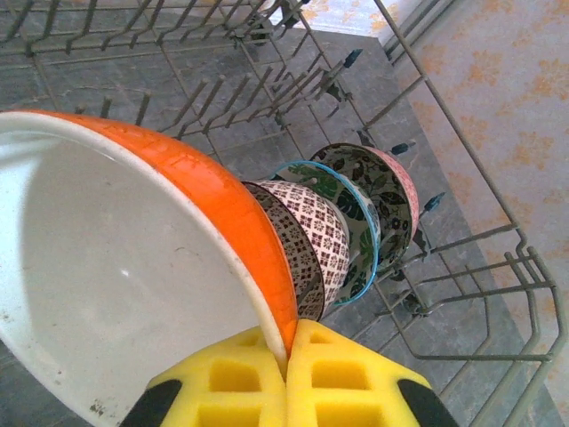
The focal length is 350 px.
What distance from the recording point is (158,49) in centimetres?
38.4

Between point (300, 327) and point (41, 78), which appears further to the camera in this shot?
point (41, 78)

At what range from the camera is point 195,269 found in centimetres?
13.3

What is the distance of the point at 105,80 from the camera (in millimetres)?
343

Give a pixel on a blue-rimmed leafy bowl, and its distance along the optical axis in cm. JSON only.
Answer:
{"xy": [361, 208], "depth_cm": 24.7}

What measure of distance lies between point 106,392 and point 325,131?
15.10 inches

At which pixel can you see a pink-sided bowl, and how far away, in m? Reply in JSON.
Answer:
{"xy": [396, 191], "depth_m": 0.260}

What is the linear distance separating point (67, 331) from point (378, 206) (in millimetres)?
215

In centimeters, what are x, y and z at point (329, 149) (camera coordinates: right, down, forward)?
(3.5, -5.2, 29.7)

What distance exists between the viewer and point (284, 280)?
85 millimetres

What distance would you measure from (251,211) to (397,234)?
20.5 cm

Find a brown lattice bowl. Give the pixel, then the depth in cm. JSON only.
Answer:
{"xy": [310, 231], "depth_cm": 20.8}

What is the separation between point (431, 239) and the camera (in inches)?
18.26

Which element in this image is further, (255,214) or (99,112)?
(99,112)

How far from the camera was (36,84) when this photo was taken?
312 millimetres

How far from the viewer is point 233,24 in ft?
1.43

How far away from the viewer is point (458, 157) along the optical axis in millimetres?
573

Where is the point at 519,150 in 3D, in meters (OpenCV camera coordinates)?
(0.332, -0.086, 0.493)

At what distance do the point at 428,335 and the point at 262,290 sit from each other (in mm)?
394

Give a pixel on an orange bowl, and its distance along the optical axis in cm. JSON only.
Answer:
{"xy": [132, 267], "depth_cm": 14.0}

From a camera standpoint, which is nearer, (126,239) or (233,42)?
(126,239)
